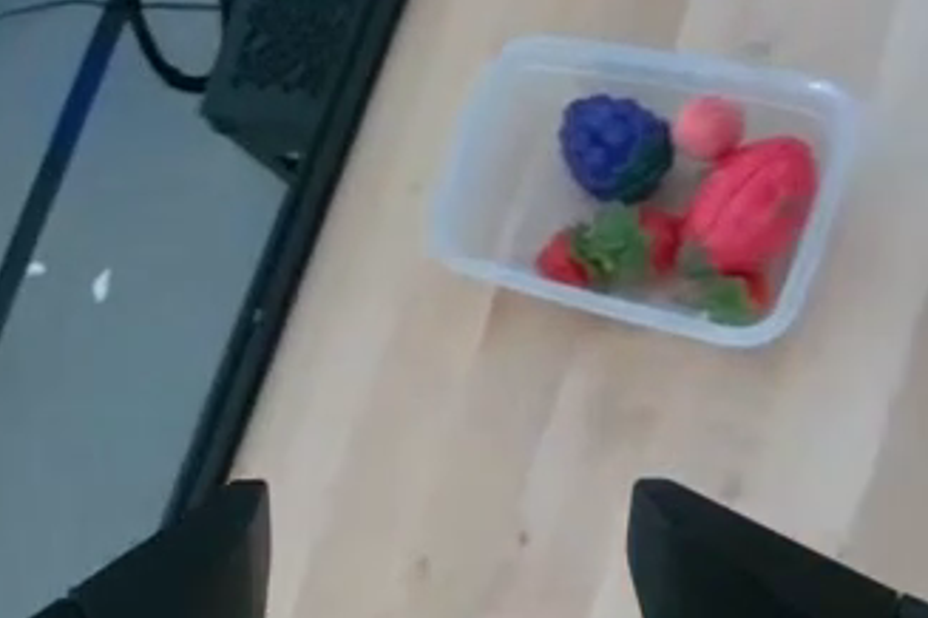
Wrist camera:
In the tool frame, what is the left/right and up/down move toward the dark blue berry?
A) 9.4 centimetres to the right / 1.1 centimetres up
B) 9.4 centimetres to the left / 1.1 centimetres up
A

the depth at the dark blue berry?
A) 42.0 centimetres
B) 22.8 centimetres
A

